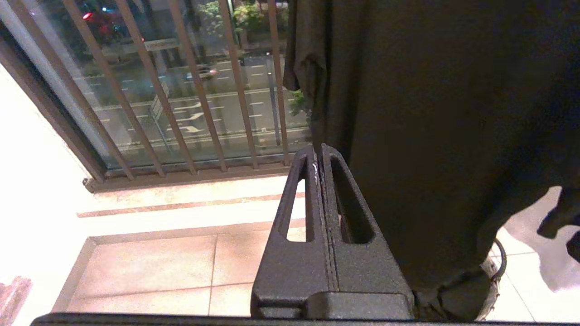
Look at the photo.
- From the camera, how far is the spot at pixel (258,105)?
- ~101.2 centimeters
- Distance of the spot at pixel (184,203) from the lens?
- ~111.8 centimeters
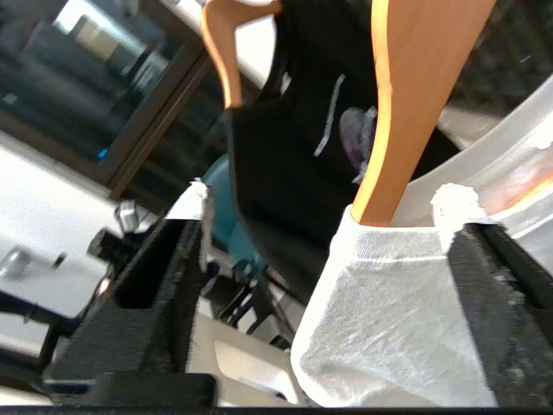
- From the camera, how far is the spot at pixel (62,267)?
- ~154.9 centimeters
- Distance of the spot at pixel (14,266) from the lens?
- ~137.9 centimeters
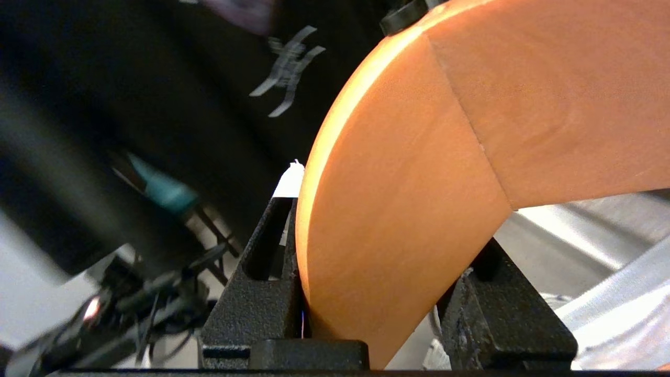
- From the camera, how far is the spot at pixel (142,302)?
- ~58.5 centimeters
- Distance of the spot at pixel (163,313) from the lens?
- ~58.9 centimeters
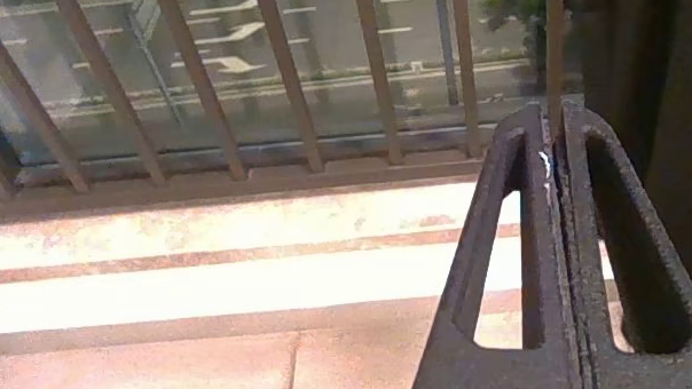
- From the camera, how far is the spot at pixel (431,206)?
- ~115.3 centimeters
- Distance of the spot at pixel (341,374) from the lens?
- ~129.1 centimeters
